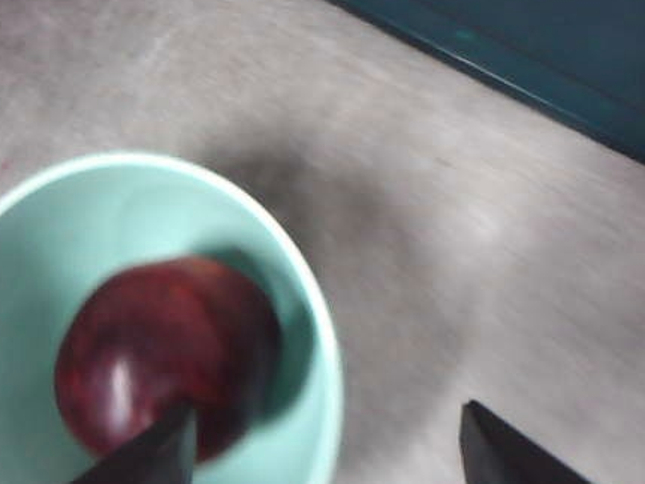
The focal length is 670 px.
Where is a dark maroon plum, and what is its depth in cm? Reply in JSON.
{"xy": [181, 328], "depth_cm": 17.6}
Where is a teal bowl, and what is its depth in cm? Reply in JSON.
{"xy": [95, 216], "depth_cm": 20.5}
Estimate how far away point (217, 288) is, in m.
0.188
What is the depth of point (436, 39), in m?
0.214
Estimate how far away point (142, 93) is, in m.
0.244
